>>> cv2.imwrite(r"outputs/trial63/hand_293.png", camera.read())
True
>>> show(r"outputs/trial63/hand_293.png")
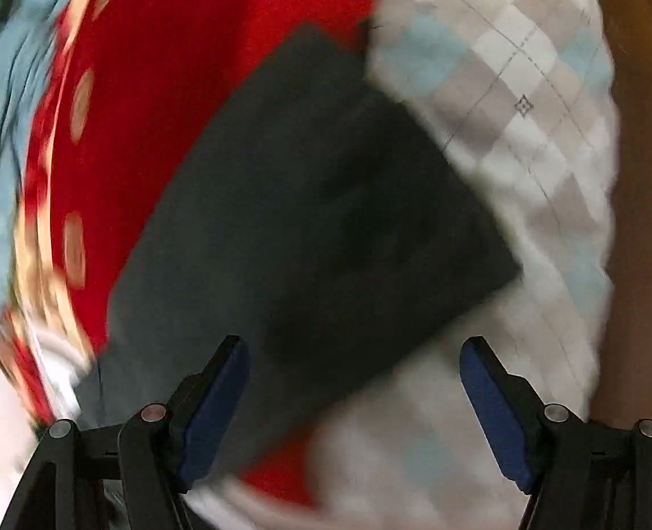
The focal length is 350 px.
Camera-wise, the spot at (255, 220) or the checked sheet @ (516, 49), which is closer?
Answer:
Between the spot at (255, 220) and the checked sheet @ (516, 49), the one more in the foreground is the checked sheet @ (516, 49).
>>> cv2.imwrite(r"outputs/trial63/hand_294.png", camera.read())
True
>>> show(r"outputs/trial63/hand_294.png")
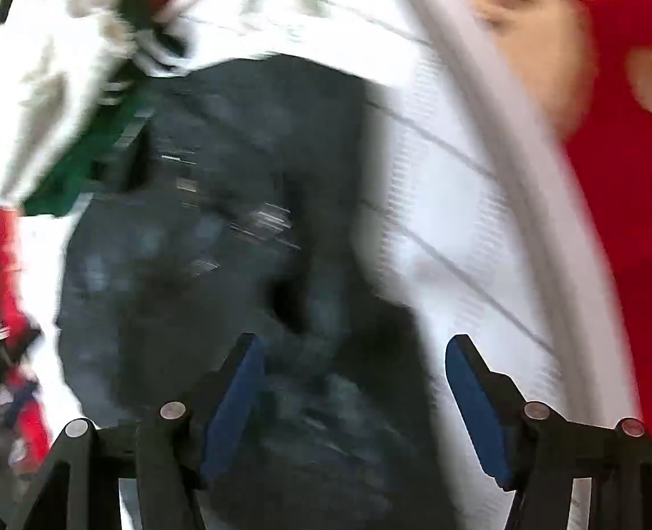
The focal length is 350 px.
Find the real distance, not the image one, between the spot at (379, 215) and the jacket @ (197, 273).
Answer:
The distance separating the spot at (379, 215) and the jacket @ (197, 273) is roughly 13.4 centimeters.
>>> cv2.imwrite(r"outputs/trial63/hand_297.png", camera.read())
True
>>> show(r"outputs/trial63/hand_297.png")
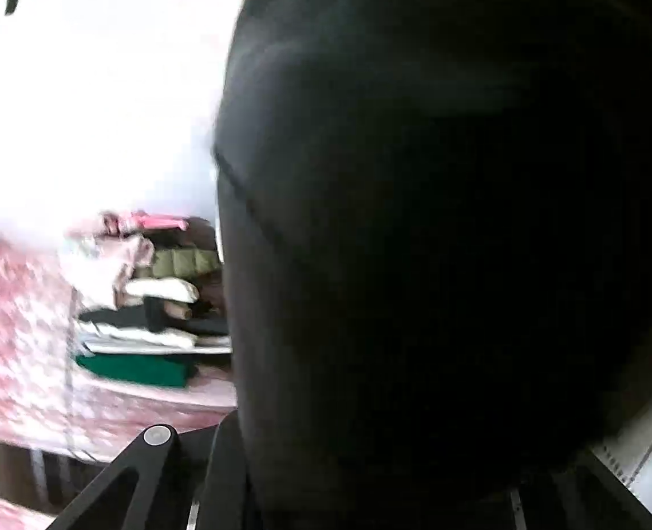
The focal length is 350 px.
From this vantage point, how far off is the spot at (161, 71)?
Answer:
The distance from the camera to the spot at (161, 71) is 105.5 centimeters.
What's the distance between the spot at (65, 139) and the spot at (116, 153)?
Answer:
The direct distance between the spot at (65, 139) and the spot at (116, 153) works out to 27.5 centimeters.
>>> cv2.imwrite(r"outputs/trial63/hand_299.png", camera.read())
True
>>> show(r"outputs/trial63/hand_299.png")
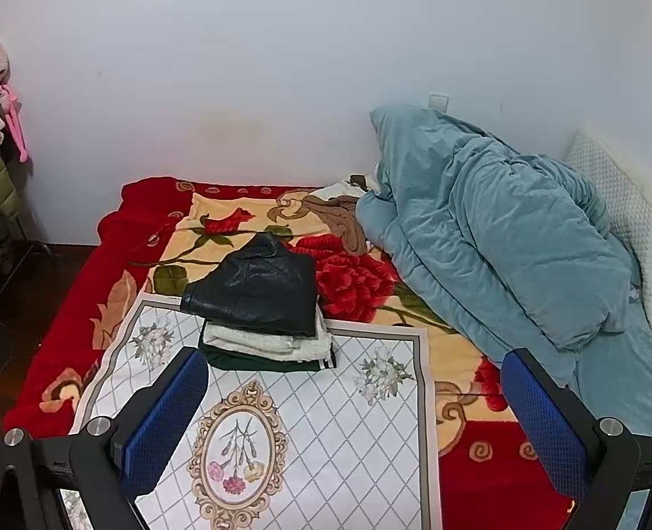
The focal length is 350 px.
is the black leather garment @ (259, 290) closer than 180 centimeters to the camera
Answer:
yes
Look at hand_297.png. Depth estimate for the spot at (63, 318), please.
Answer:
The spot at (63, 318) lies at roughly 179.4 centimeters from the camera.
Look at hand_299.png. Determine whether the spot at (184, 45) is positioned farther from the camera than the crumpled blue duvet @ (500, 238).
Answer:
yes
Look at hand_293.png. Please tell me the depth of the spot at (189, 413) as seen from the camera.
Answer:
The camera is separated from the spot at (189, 413) by 7.8 centimeters.
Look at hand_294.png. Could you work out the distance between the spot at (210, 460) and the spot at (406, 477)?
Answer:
The estimated distance from the spot at (406, 477) to the spot at (210, 460) is 16.2 centimeters.
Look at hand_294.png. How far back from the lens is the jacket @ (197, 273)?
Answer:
Relative to the camera, the jacket @ (197, 273) sits at a depth of 24.5 centimeters.
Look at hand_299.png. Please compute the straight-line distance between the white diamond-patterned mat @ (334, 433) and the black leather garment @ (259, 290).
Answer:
The black leather garment @ (259, 290) lies at a distance from the white diamond-patterned mat @ (334, 433) of about 40.7 centimeters.
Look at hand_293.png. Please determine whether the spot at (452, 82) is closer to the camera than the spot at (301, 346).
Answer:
yes
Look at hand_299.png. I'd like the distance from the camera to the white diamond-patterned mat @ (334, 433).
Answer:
Looking through the camera, the white diamond-patterned mat @ (334, 433) is about 82.2 centimeters away.
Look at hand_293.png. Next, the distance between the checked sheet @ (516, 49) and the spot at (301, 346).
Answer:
In the real scene, the checked sheet @ (516, 49) and the spot at (301, 346) are separated by 14.9 centimeters, point to point.
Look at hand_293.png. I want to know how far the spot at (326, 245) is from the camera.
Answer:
Along the camera's viewing axis, the spot at (326, 245) is 14.4 centimeters out.
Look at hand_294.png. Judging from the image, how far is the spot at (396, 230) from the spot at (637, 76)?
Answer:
From the spot at (396, 230) to the spot at (637, 76) it is 19.4 centimeters.
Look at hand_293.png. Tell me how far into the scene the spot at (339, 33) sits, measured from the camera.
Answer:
Relative to the camera, the spot at (339, 33) sits at a depth of 12.8 centimeters.
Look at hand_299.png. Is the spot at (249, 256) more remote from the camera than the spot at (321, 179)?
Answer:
no
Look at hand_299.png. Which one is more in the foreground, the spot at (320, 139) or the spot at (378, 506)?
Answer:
Comparing the spot at (320, 139) with the spot at (378, 506), the nearer to the camera is the spot at (378, 506).
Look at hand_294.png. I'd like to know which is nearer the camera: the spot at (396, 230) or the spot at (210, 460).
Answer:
Weighing the spot at (396, 230) against the spot at (210, 460) for camera distance, the nearer is the spot at (210, 460).
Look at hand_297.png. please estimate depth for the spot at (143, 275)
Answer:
Seen from the camera, the spot at (143, 275) lies at a depth of 174.7 centimeters.
